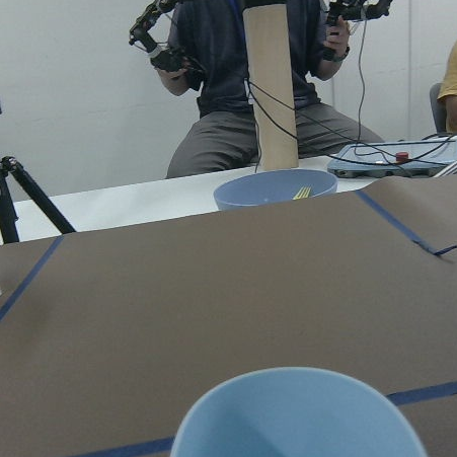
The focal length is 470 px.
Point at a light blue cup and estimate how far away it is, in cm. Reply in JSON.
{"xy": [311, 440], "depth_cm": 19.7}
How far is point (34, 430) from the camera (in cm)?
28.5
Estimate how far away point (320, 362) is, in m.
0.311
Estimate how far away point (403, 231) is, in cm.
49.6
